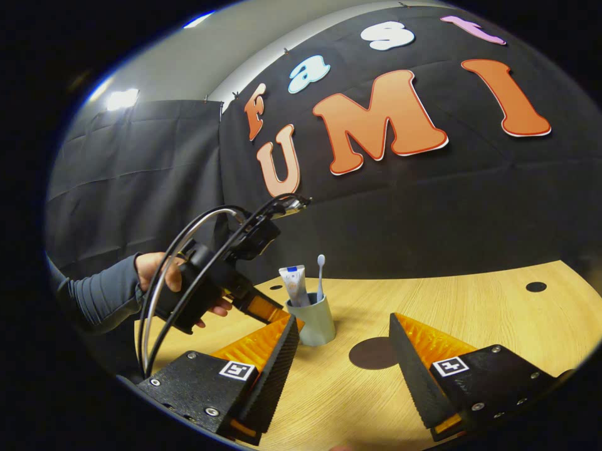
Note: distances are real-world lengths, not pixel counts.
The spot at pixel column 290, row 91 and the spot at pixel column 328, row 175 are 0.513 metres apart.
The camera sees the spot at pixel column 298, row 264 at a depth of 0.903 metres.
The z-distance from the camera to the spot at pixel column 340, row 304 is 0.507 metres.
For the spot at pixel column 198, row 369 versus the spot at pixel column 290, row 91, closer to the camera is the spot at pixel column 198, row 369.
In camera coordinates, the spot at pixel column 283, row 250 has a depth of 0.954 metres.
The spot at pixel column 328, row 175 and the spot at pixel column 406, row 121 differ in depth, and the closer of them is the spot at pixel column 406, row 121.
